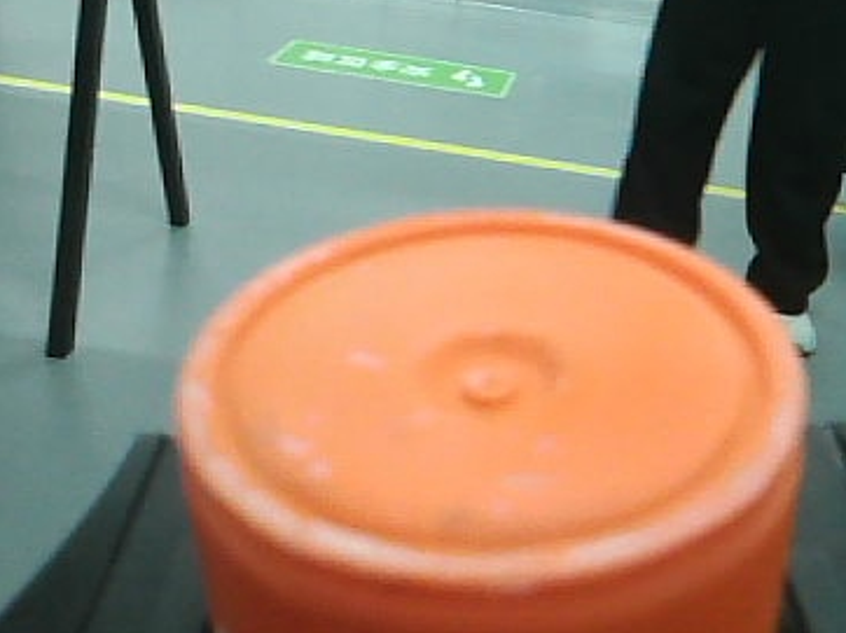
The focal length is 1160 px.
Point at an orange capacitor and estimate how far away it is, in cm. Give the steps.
Pixel: (494, 463)
Edge pixels: (188, 499), (798, 499)
Apparent size = 798 - 188 = 610 px
Real size ≈ 4.0 cm
Depth = focal length · real size / apparent size = 1160 · 4.0 / 610 = 7.6 cm
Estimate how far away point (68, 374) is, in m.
1.912
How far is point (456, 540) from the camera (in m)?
0.071
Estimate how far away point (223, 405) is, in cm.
8.0
